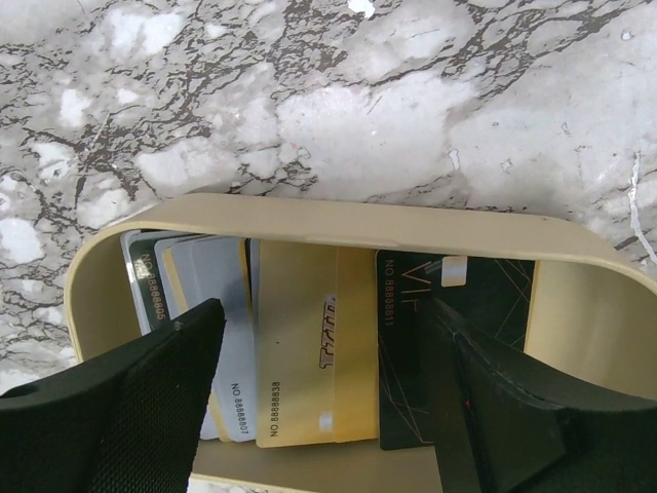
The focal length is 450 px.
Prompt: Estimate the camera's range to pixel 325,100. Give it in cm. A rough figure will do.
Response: 15 cm.

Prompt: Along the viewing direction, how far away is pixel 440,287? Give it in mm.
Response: 148 mm.

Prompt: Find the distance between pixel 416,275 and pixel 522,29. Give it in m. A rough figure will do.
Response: 0.08 m.

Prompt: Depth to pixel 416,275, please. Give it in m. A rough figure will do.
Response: 0.15 m.

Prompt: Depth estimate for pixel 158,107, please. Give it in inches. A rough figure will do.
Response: 6 in.

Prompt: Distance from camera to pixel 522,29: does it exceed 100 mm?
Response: Yes.

